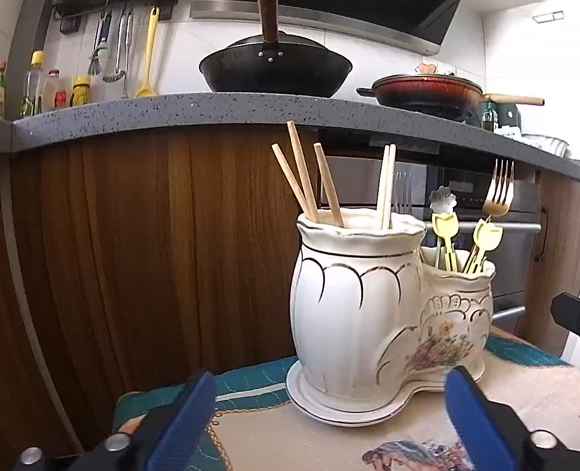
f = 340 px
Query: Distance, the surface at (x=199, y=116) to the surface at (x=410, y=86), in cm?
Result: Approximately 61.1 centimeters.
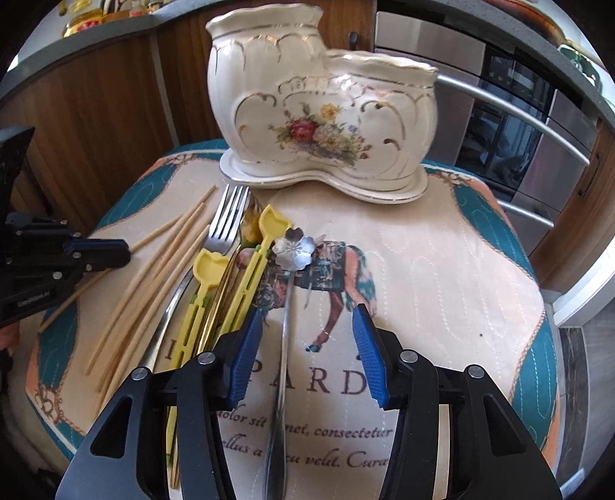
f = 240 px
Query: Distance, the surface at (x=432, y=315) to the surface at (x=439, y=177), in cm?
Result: Approximately 16.6 centimeters.
